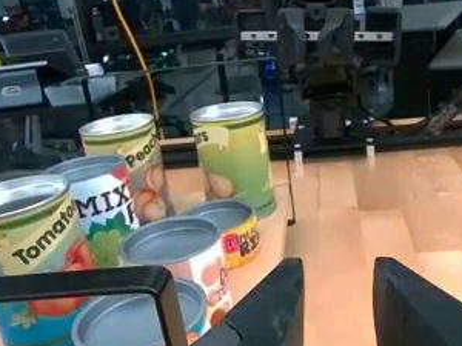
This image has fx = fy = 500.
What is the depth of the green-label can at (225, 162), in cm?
44.2
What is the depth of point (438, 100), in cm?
107.4
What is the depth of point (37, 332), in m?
0.303
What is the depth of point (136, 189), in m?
0.441
